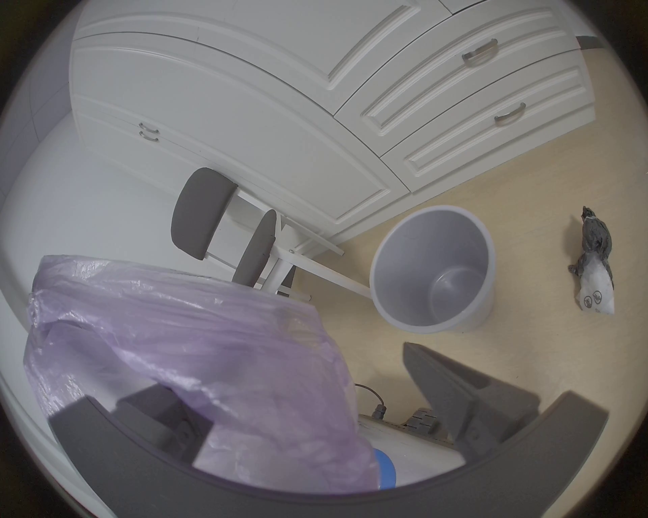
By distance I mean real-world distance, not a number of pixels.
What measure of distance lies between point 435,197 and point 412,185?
11.0 cm

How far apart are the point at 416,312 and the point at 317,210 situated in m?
0.56

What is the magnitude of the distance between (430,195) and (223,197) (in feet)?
2.60

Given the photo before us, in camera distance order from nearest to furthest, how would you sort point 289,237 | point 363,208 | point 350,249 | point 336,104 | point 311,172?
point 336,104 < point 311,172 < point 363,208 < point 350,249 < point 289,237

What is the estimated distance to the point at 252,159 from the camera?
53.9 centimetres

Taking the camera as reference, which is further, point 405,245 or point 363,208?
point 363,208

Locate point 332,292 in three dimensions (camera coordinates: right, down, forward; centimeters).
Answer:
(4.2, 15.9, 84.6)

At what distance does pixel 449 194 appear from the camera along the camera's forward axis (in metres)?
0.51

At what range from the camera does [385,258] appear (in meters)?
0.37

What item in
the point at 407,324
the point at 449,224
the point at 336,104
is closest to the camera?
the point at 407,324

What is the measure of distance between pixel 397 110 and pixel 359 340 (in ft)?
2.35

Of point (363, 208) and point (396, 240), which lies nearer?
point (396, 240)

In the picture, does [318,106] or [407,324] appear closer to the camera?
[407,324]

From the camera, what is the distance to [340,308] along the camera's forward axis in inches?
29.64

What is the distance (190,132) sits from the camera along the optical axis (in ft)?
1.42

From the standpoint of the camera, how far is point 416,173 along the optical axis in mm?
489

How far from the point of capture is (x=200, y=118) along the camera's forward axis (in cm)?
39.4

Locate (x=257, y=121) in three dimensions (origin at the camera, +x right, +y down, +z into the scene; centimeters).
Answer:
(-19.6, -40.7, 41.3)

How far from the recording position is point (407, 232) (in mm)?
350

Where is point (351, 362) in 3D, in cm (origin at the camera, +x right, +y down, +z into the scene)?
(10.1, 37.1, 57.8)

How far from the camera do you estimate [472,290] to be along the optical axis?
35.3 cm

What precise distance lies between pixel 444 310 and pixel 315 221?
63.2cm

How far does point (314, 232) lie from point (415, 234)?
0.59 m
